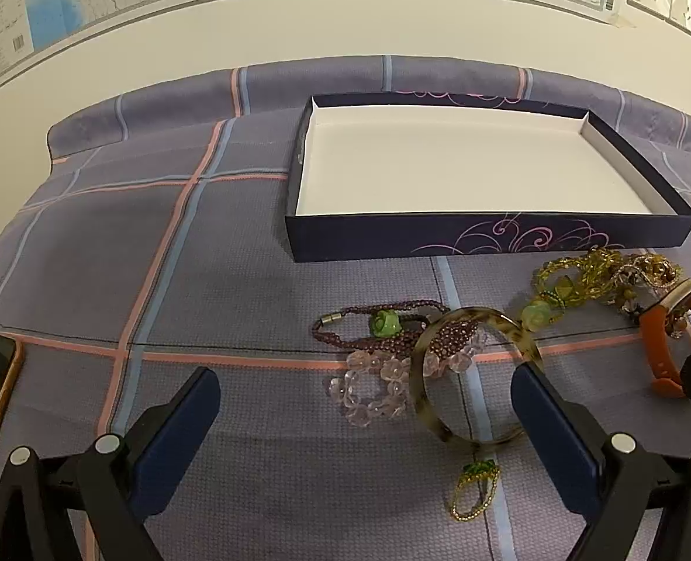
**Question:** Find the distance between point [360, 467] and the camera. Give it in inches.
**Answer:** Approx. 5.0 in.

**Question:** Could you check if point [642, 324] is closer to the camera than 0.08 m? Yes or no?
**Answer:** No.

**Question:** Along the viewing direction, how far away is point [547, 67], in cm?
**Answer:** Approx. 34.6 cm.

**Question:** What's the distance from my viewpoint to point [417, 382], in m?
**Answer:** Approx. 0.137 m.

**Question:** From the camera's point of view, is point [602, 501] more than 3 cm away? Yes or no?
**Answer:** Yes.

